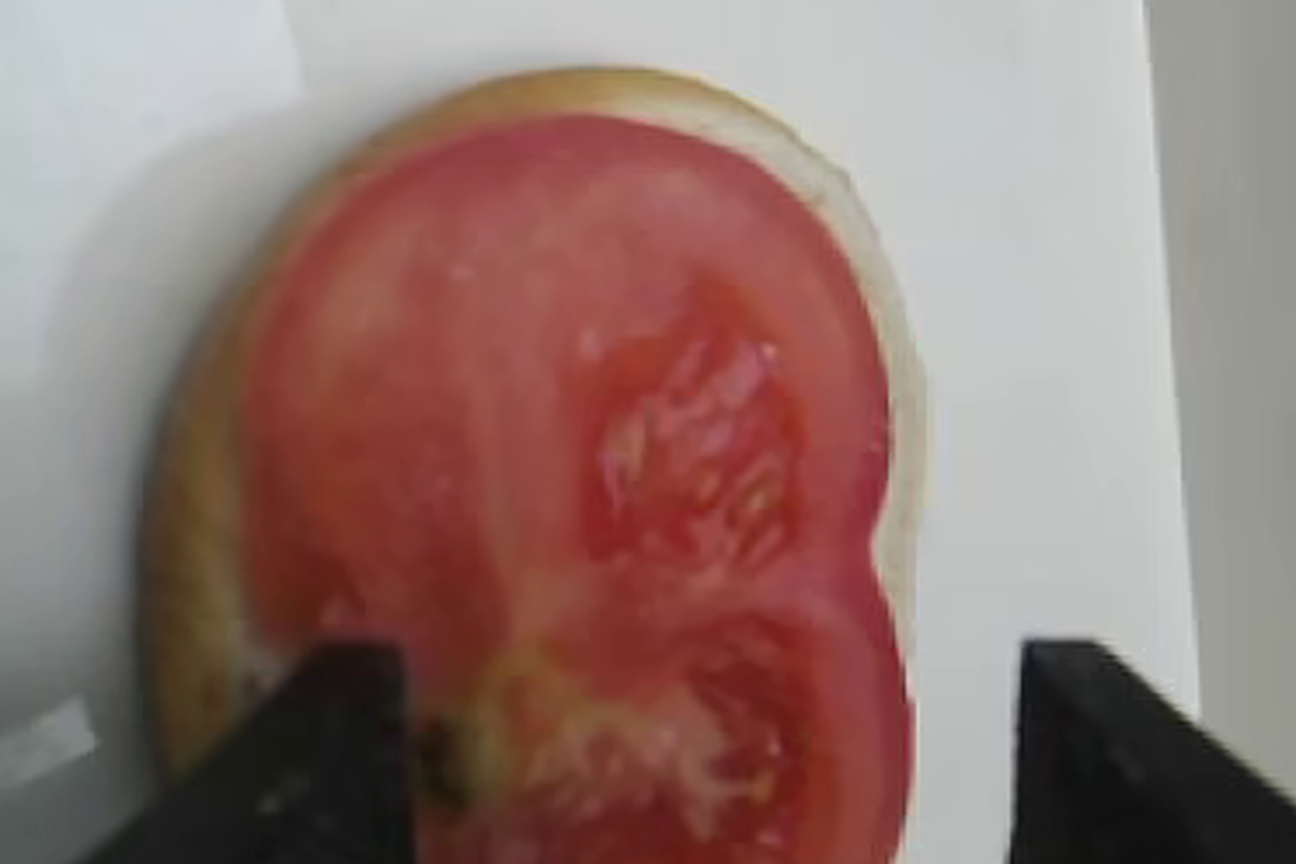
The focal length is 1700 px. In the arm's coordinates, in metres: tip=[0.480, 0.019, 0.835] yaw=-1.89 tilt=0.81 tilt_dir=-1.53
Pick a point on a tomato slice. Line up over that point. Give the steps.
Tomato slice: at (580, 611)
Spot straight below the gripper: (518, 697)
Gap right in the image ≈ 0.005 m
Gap up in the image ≈ 0.006 m
Image right, in the arm's axes = (cos(yaw), sin(yaw)) = (cos(-1.89), sin(-1.89)) = (-0.314, -0.949)
Image up, in the arm's axes = (-sin(yaw), cos(yaw)) = (0.949, -0.314)
Move = gap right * image right + gap up * image up = 0.005 * (-0.314, -0.949) + 0.006 * (0.949, -0.314) = (0.004, -0.007) m
Goal = tip + move = (0.480, 0.019) + (0.004, -0.007) = (0.484, 0.012) m
Length of the move = sqrt(0.004^2 + (-0.007)^2) = 0.008 m
Already lined up (within 0.02 m)? 0.008 < 0.02, so yes
